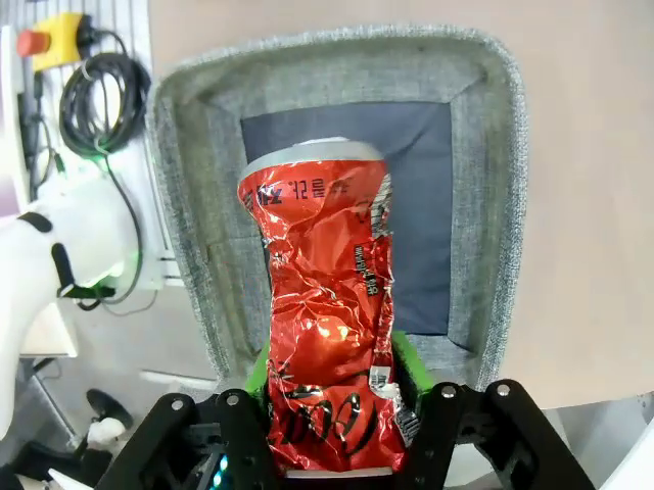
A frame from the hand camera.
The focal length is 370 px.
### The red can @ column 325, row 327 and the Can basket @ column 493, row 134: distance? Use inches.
roughly 7.1 inches

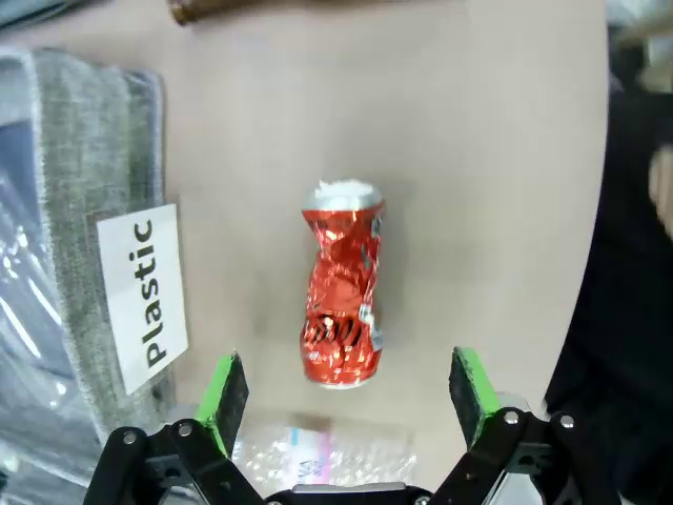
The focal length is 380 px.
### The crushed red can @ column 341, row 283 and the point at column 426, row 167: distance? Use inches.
roughly 3.9 inches

